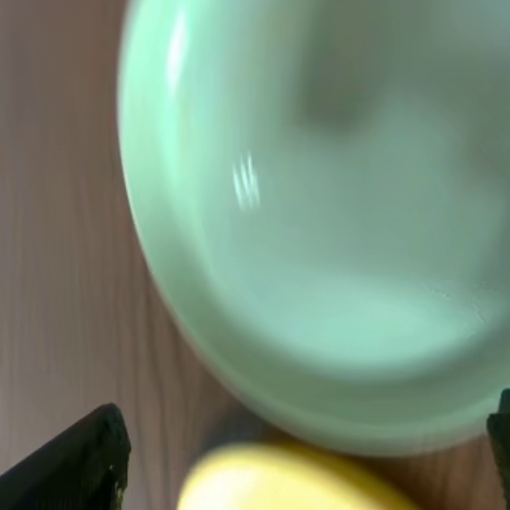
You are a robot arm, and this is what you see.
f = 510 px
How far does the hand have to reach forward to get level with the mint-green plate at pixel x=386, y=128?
0.079 meters
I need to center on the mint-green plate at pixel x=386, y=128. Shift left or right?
right
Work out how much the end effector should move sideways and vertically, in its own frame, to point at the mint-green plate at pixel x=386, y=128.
right: 0.026 meters and up: 0.043 meters
